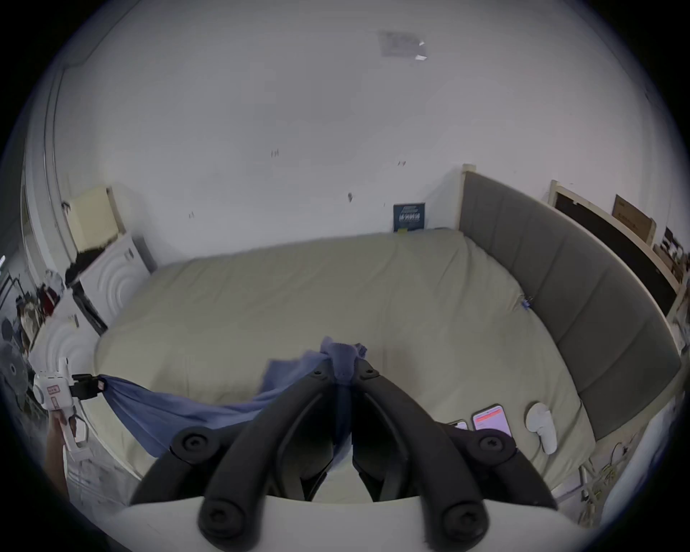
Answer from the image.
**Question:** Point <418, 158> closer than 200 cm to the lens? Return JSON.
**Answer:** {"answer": true}

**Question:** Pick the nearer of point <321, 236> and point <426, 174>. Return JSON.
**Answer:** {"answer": "point <426, 174>"}

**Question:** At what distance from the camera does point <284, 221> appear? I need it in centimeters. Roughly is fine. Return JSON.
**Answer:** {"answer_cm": 106}

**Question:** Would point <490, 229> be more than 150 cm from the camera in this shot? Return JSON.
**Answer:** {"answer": false}

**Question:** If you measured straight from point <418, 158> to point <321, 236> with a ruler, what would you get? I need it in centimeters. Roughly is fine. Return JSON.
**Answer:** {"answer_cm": 66}

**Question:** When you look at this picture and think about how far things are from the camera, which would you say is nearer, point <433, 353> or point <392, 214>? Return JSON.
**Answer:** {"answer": "point <433, 353>"}

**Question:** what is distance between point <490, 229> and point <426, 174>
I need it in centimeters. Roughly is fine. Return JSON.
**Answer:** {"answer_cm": 44}

